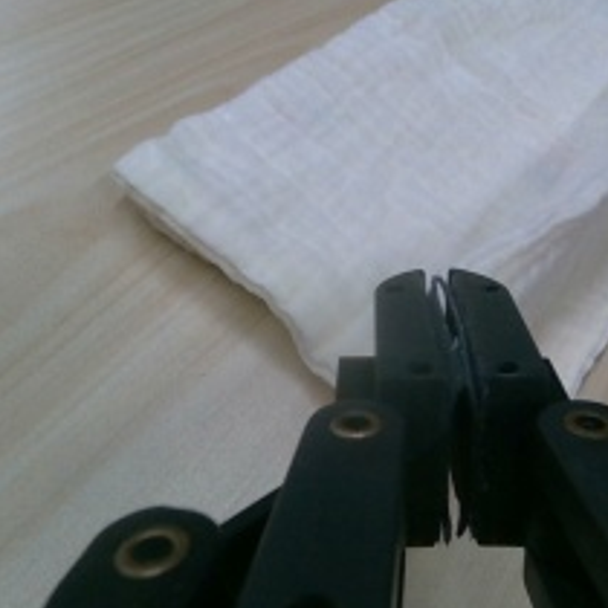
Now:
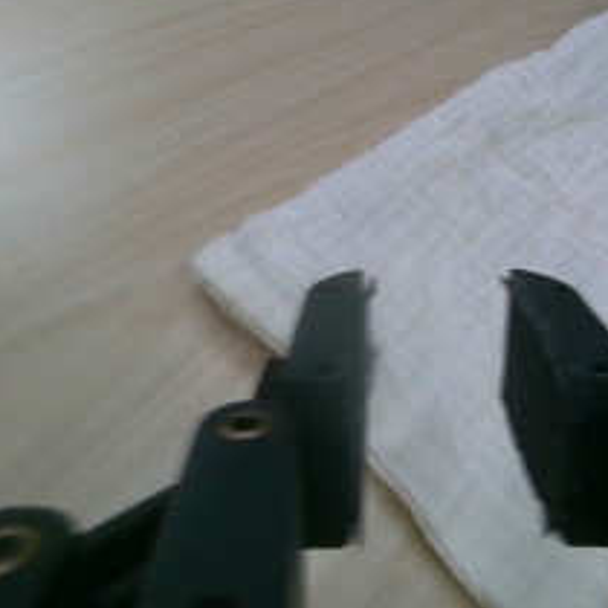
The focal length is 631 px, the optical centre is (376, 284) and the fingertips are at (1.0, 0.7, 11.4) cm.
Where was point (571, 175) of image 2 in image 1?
[534, 78]
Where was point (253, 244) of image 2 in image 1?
[184, 147]
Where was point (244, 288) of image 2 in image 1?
[174, 193]
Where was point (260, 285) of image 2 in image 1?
[192, 190]
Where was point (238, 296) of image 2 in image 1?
[168, 203]
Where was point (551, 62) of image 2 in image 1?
out of view
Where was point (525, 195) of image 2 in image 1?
[485, 99]
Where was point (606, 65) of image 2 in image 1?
out of view
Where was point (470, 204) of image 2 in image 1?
[426, 107]
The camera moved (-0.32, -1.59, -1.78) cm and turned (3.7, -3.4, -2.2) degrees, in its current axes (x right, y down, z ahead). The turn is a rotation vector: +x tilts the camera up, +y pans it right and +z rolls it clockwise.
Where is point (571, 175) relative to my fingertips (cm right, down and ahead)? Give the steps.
Same point in image 1: (534, 78)
Lens distortion: small
With the camera's turn undone = (534, 78) rotated by (-3.7, 3.4, 2.2) degrees = (578, 126)
Parallax in y = 126 − 175 = -49 px
Pixels from centre = 126 − 284 = -158 px
Depth = (focal length × move down − pixels from centre × move ahead) ÷ parallax = (631 × (-1.59) − (-158) × (-1.78)) ÷ (-49) = (-1003.29 − 281.24) ÷ (-49) = -1284.53 ÷ (-49) = 26.2 cm
Right of the camera = (x − centre x) × depth ÷ focal length = (571 − 376) × 26.2 ÷ 631 = 8.1 cm
Down from the camera = (y − centre y) × depth ÷ focal length = (175 − 284) × 26.2 ÷ 631 = -4.5 cm
From the fingertips = (right, down, depth) − fingertips = (8.1, -4.5, 26.2) − (1.0, 0.7, 11.4) = (7.1, -5.2, 14.8) cm
Is that point where the fingertips would close? no
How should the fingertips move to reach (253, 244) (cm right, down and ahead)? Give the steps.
Same point in image 1: (184, 147)
Lens distortion: small
With the camera's turn undone = (184, 147) rotated by (-3.7, 3.4, 2.2) degrees = (231, 185)
Parallax in y = 185 − 244 = -59 px
Pixels from centre = 185 − 284 = -99 px
Depth = (focal length × move down − pixels from centre × move ahead) ÷ parallax = (631 × (-1.59) − (-99) × (-1.78)) ÷ (-59) = (-1003.29 − 176.22) ÷ (-59) = -1179.51 ÷ (-59) = 20.0 cm
Right of the camera = (x − centre x) × depth ÷ focal length = (253 − 376) × 20.0 ÷ 631 = -3.9 cm
Down from the camera = (y − centre y) × depth ÷ focal length = (244 − 284) × 20.0 ÷ 631 = -1.3 cm
From the fingertips = (right, down, depth) − fingertips = (-3.9, -1.3, 20.0) − (1.0, 0.7, 11.4) = (-4.9, -2.0, 8.6) cm
Is that point where the fingertips would close? no
